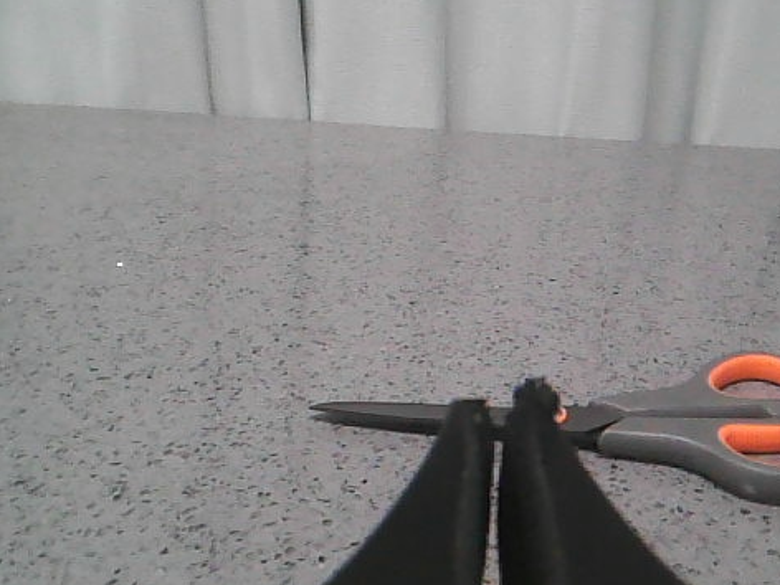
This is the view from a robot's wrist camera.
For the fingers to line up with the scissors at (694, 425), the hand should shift 6.8 centimetres right.
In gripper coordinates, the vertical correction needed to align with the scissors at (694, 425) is 8.8 centimetres down.
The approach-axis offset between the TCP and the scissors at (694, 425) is 13.7 centimetres.
